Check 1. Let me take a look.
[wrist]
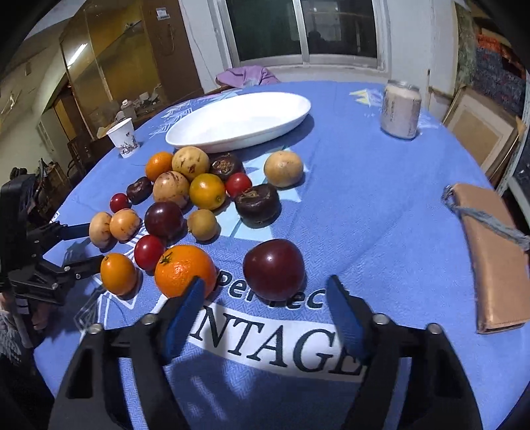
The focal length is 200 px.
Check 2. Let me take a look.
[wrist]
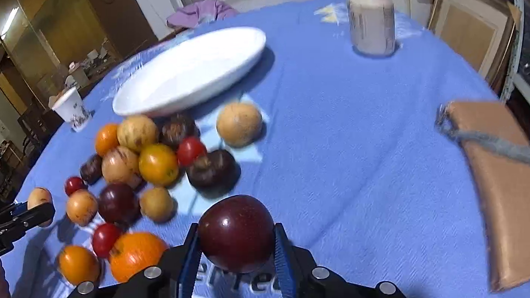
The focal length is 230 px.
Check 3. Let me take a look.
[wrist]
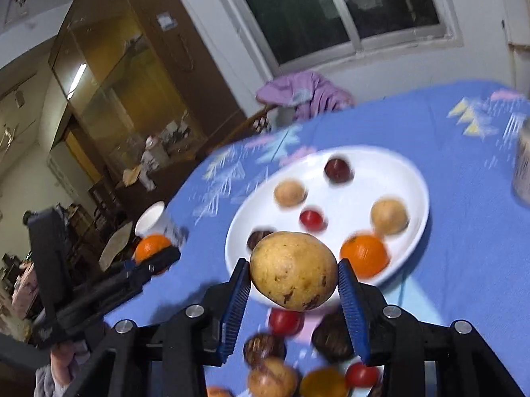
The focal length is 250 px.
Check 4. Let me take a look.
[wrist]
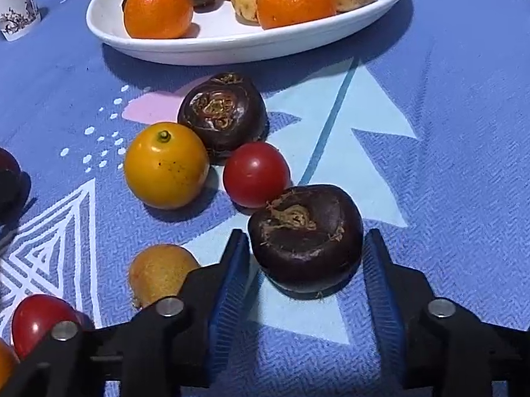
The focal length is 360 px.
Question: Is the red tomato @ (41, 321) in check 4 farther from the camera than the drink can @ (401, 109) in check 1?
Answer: No.

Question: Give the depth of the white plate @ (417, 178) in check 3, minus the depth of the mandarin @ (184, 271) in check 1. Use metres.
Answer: 0.137 metres.

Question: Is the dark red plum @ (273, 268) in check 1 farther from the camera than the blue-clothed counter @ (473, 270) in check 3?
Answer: No.

